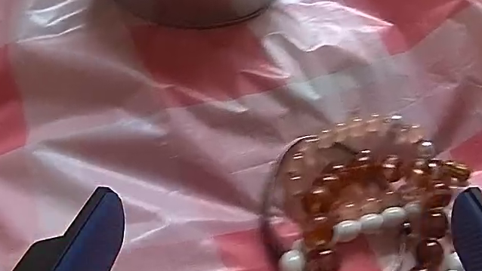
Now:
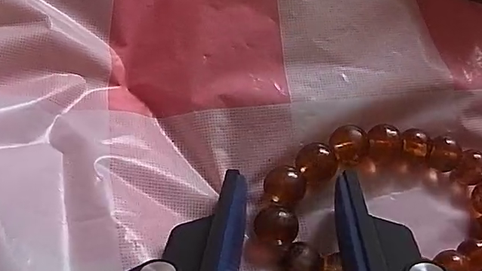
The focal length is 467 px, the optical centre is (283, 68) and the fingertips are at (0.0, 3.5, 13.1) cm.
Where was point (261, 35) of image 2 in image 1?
[11, 113]
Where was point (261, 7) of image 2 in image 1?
[8, 92]
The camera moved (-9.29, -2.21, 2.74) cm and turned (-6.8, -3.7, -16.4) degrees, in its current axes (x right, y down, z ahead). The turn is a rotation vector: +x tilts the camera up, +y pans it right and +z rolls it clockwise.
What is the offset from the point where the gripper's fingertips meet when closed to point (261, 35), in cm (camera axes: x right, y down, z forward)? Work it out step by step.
In image 1: (11, 113)
Lens distortion: too large to triangulate
Estimated depth ≈ 14.4 cm
Right of the camera = (x - centre x) × depth / focal length = (261 - 283) × 14.4 / 467 = -0.7 cm
Down from the camera = (y - centre y) × depth / focal length = (35 - 68) × 14.4 / 467 = -1.0 cm
Offset = (right, down, depth) - fingertips = (-0.7, -1.0, 14.4) - (0.0, 3.5, 13.1) = (-0.7, -4.5, 1.3) cm
Would the fingertips close on that exact spot? no
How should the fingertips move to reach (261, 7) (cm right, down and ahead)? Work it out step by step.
In image 1: (8, 92)
Lens distortion: too large to triangulate
Estimated depth ≈ 14.7 cm
Right of the camera = (x - centre x) × depth / focal length = (261 - 283) × 14.7 / 467 = -0.7 cm
Down from the camera = (y - centre y) × depth / focal length = (7 - 68) × 14.7 / 467 = -1.9 cm
Offset = (right, down, depth) - fingertips = (-0.7, -1.9, 14.7) - (0.0, 3.5, 13.1) = (-0.7, -5.4, 1.6) cm
Would the fingertips close on that exact spot? no
